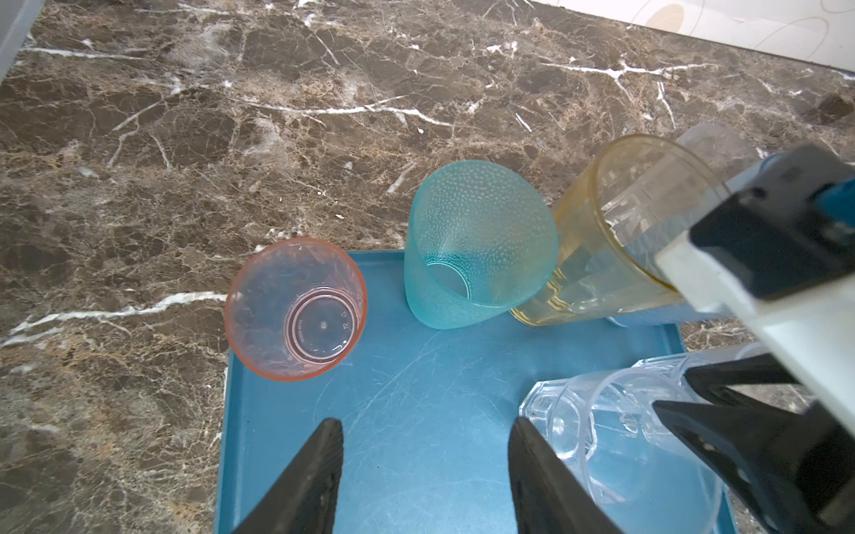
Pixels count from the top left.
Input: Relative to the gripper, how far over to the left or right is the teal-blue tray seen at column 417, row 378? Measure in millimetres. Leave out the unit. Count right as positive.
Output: -4
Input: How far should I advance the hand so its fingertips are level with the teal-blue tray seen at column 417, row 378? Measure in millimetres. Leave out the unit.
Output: 113
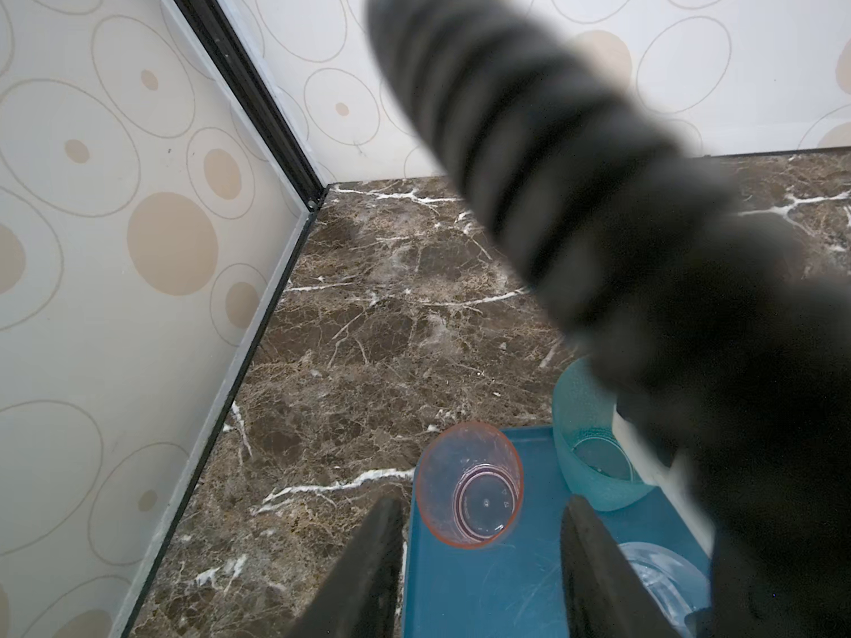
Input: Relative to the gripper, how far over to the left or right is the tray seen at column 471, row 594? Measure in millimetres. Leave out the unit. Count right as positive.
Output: -5
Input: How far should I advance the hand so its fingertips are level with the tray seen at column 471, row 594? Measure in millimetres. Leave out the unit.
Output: 102
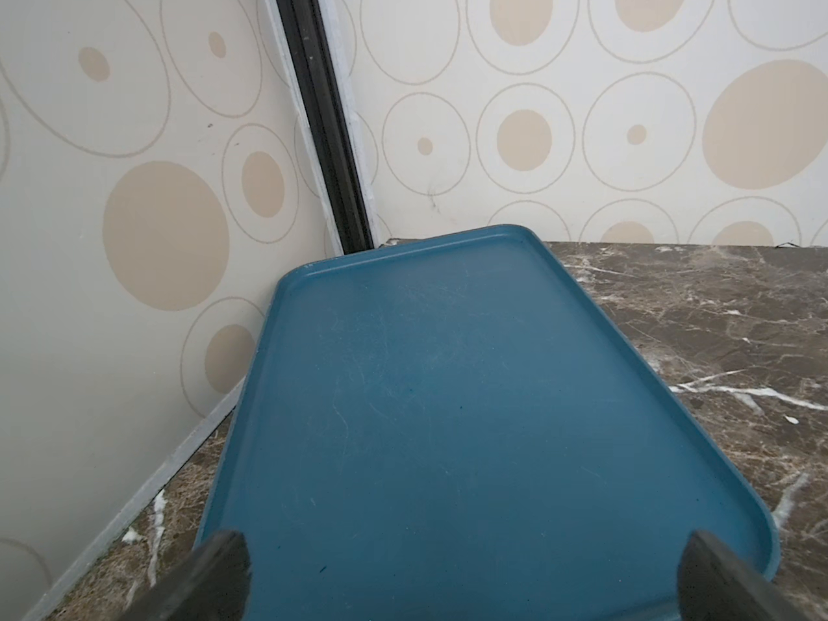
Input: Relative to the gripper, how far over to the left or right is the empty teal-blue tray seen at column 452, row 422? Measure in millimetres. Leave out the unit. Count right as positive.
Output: -4
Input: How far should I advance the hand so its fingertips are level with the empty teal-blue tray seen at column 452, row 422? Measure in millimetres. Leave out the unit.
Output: 159
